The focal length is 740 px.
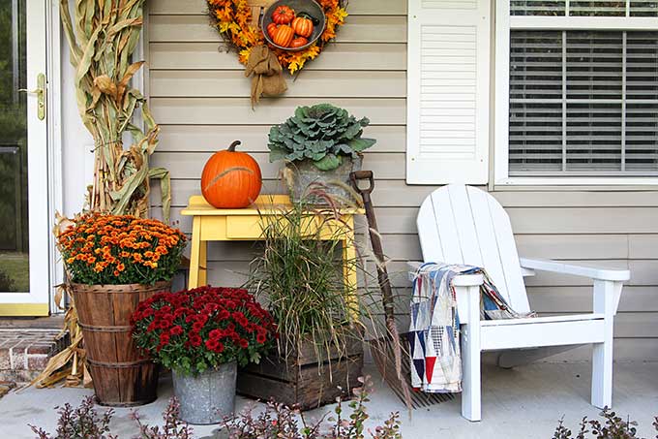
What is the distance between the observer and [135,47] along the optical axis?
3531mm

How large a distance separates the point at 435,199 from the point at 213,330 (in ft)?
4.42

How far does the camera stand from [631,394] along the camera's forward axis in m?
3.18

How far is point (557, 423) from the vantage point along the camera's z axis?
2.81 meters

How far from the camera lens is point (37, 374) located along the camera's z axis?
325cm

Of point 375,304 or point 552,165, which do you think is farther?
point 552,165

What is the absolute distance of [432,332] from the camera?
2.84m

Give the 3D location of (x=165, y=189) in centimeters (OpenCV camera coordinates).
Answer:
(-78, -14, 354)

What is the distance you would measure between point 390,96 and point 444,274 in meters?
1.16

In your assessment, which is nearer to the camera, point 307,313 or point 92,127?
point 307,313

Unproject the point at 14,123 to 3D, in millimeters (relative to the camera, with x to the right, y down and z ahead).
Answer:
(-1516, -461, 3553)

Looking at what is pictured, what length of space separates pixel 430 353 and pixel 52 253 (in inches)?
75.3

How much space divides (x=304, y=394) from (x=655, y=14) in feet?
8.44

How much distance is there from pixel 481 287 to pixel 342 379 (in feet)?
2.30

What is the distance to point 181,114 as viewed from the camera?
3.59m

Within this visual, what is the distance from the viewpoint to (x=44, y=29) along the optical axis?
353cm

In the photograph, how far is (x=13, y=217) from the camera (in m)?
3.57

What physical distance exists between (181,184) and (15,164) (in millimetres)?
797

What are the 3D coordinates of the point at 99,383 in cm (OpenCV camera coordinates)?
(-92, 66, 296)

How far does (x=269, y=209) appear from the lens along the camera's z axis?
3158 millimetres

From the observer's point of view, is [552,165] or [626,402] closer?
[626,402]
